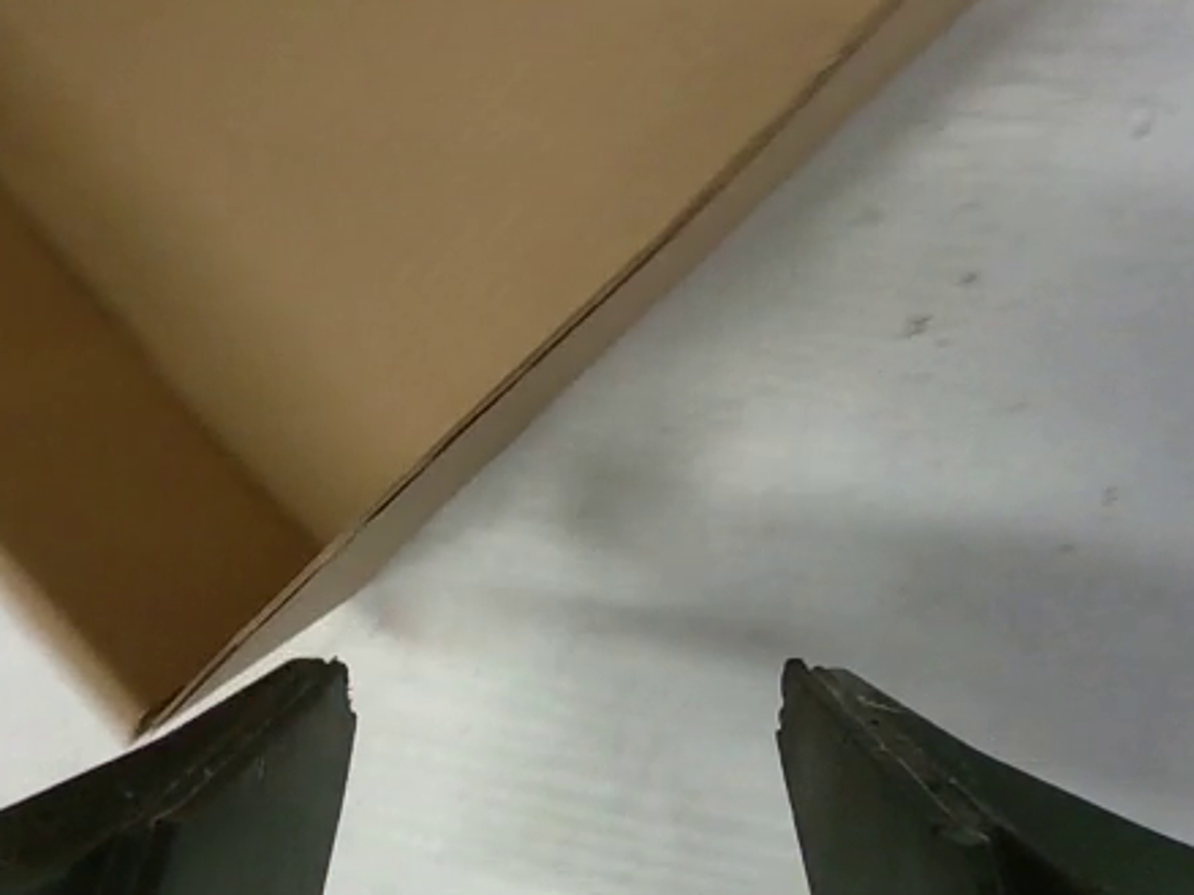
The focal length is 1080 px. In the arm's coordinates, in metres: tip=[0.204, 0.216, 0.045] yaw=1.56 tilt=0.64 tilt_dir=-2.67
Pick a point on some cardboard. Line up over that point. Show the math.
Cardboard: pixel (202, 189)
Spot straight below the gripper: (627, 538)
Error right in the picture ≈ -0.082 m
Error up in the picture ≈ 0.056 m
Picture right, in the arm's axes = (cos(yaw), sin(yaw)) = (cos(1.56), sin(1.56)) = (0.011, 1.000)
Picture up, in the arm's axes = (-sin(yaw), cos(yaw)) = (-1.000, 0.011)
Move = error right × picture right + error up × picture up = -0.082 × (0.011, 1.000) + 0.056 × (-1.000, 0.011) = (-0.057, -0.081) m
Target = tip + move = (0.204, 0.216) + (-0.057, -0.081) = (0.147, 0.135) m
Distance to move = √((-0.057)² + (-0.081)²) = 0.099 m
Lined up to begin with (within 0.02 m)? 0.099 ≥ 0.02, so no
